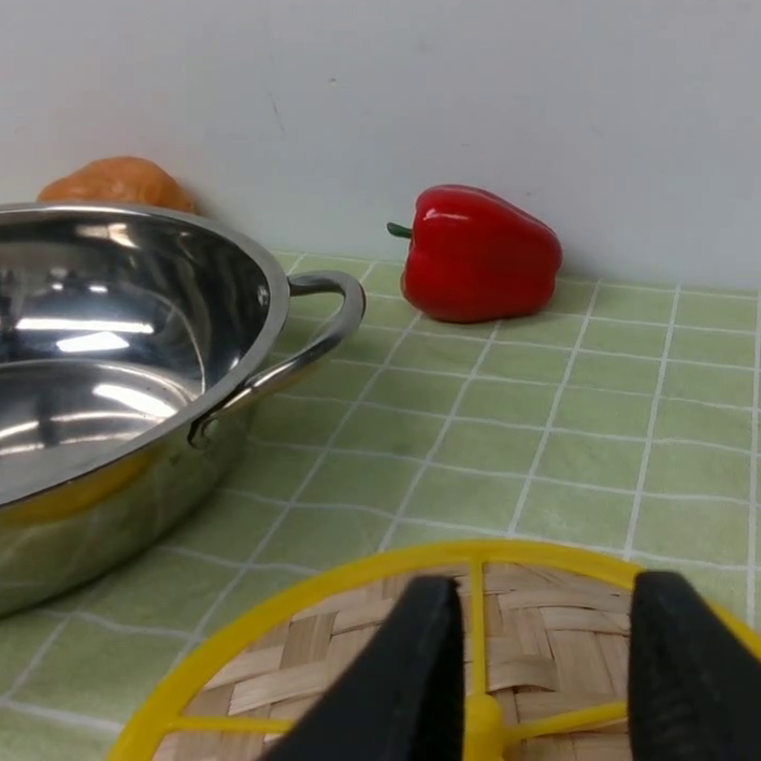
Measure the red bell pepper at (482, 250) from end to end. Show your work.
True span ≈ 8.3 cm
Edge pixels: (406, 262), (557, 239)
Span in the image = √((557 - 406)² + (262 - 239)²) = 153 px
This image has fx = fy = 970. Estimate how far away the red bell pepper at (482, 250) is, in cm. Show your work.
Distance = focal length · true span / span in the image = 970 · 8.3 / 153 = 52.6 cm
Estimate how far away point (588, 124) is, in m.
0.53
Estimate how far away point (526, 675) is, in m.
0.29
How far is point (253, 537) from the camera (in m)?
0.39
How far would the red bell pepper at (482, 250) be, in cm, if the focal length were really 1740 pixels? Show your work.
Distance = focal length · true span / span in the image = 1740 · 8.3 / 153 = 94.4 cm
